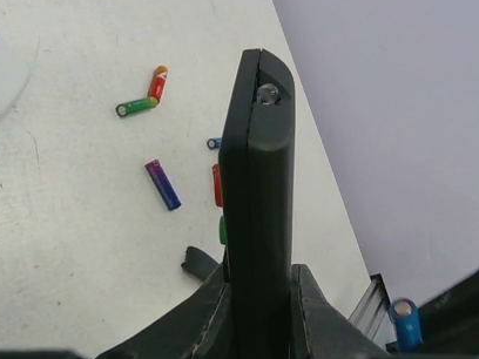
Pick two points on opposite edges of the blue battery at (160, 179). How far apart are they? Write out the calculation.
True span ≈ 4.1 cm
Endpoints: (151, 162), (175, 208)
Span in the image = √((175 − 151)² + (208 − 162)²) = 52 px
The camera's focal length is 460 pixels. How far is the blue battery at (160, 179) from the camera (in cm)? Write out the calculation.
Depth = focal length × true span / span in the image = 460 × 4.1 / 52 = 36.3 cm
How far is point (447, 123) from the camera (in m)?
0.737
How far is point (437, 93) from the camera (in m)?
0.734
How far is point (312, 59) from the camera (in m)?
0.798
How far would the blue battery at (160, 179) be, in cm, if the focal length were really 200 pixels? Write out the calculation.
Depth = focal length × true span / span in the image = 200 × 4.1 / 52 = 15.8 cm
